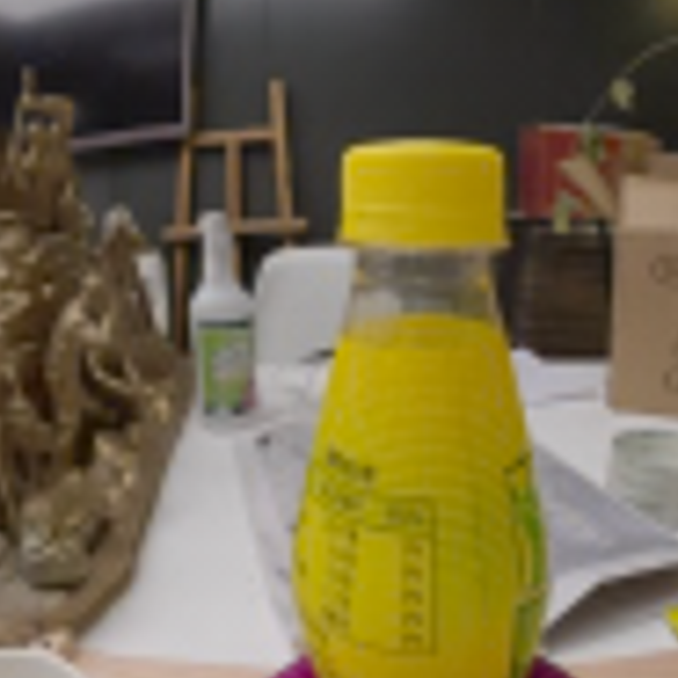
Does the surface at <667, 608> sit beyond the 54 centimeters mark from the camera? no
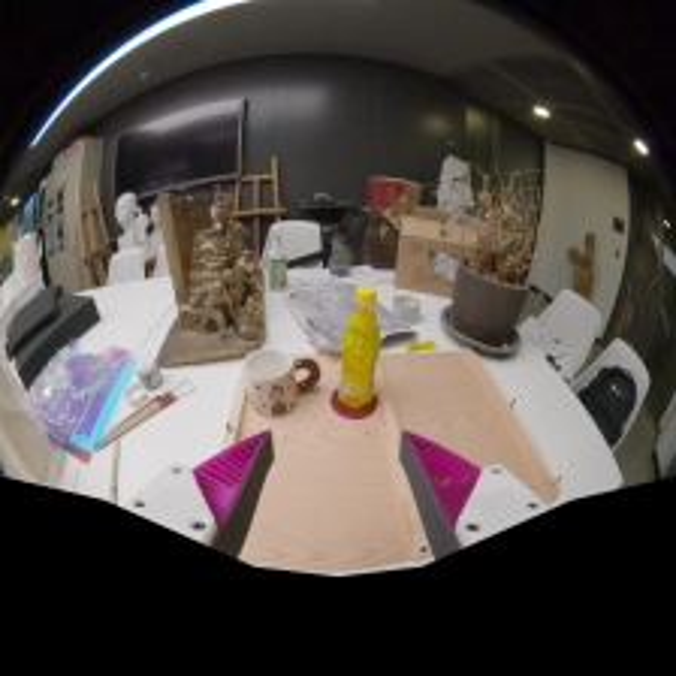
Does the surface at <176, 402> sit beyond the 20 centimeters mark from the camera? yes
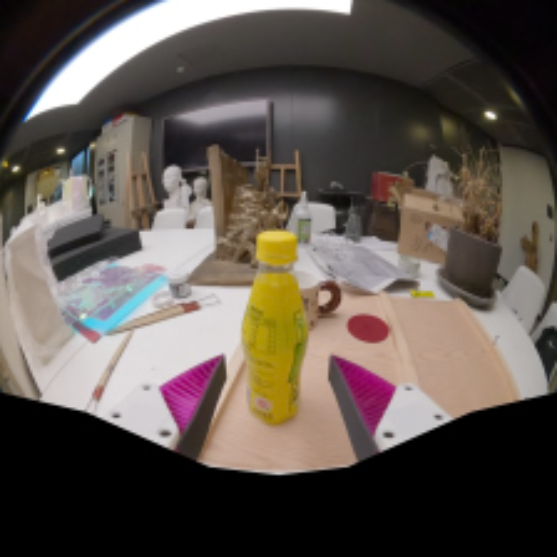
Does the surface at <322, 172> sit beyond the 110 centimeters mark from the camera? yes
